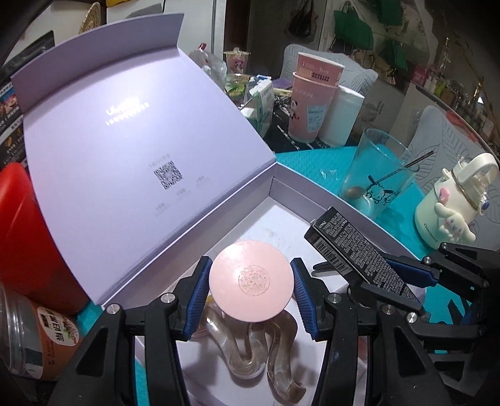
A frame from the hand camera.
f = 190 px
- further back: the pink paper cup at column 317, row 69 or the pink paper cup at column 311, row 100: The pink paper cup at column 311, row 100
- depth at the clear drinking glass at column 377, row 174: 178mm
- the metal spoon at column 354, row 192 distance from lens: 220mm
